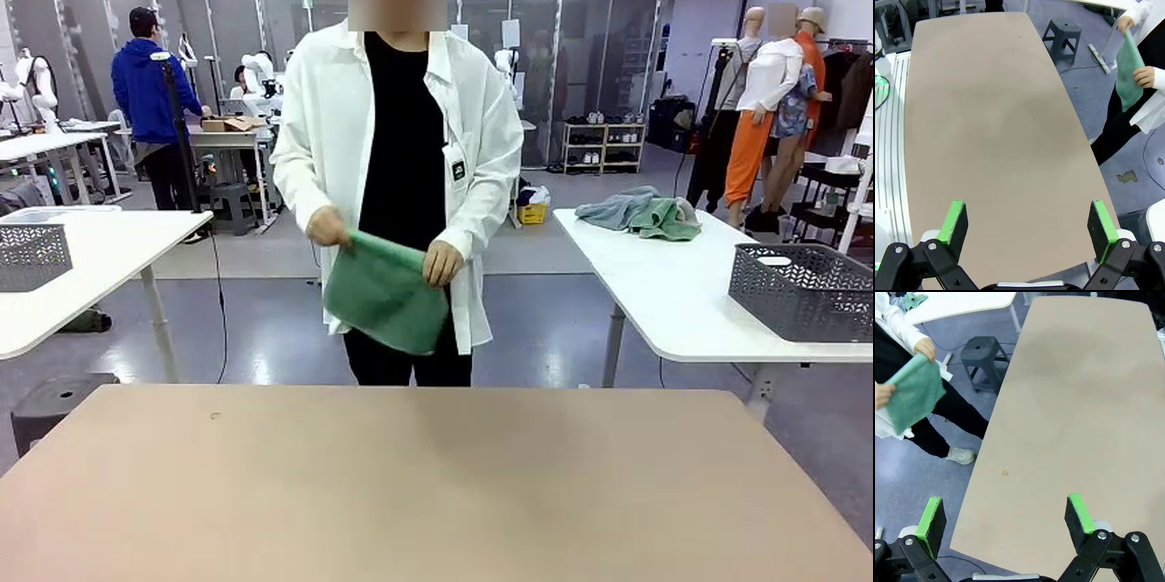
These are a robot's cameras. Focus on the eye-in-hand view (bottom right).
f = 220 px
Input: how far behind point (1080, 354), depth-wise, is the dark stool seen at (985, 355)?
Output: Approximately 30.6 inches.
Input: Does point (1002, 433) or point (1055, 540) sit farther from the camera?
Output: Point (1002, 433).
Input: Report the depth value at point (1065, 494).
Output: Approximately 22.1 inches.
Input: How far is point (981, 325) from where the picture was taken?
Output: Approximately 95.6 inches.
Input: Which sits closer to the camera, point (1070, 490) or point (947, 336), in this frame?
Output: Point (1070, 490).
